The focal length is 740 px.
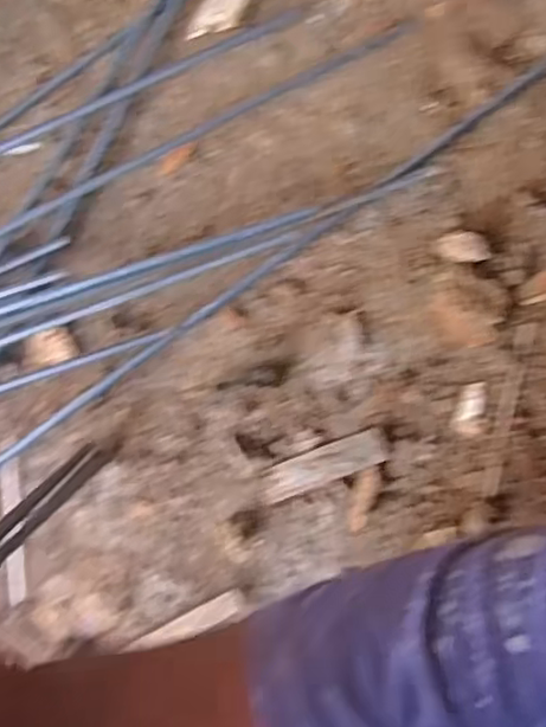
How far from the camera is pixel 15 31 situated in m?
0.469

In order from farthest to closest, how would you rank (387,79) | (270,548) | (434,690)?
(270,548), (387,79), (434,690)

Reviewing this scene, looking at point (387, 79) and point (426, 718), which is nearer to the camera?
point (426, 718)

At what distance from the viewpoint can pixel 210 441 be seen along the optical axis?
51.0 cm

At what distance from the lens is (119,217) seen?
489 millimetres

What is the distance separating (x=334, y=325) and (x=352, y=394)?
1.84 inches

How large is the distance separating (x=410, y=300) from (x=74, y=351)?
0.746 ft

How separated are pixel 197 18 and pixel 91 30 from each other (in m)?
0.078

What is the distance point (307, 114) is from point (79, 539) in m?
0.325

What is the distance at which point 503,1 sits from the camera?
1.531ft

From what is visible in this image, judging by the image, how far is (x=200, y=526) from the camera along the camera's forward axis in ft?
1.686

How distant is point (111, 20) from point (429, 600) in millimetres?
415

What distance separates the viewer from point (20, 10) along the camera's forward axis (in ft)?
1.531

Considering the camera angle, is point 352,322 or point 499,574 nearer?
point 499,574

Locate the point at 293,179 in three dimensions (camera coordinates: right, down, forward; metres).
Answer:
(0.014, -0.124, 0.485)

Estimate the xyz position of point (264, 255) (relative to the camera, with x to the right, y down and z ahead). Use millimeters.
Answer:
(-6, -72, 481)

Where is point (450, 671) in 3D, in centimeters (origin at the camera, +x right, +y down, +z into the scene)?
(5.4, 9.3, 24.8)

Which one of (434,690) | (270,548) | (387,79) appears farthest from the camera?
(270,548)

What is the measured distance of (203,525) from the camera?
1.685 ft

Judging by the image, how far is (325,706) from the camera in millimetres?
254

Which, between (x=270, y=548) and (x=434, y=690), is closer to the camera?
(x=434, y=690)

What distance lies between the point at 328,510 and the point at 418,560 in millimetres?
235

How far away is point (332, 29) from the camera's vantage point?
1.527 feet
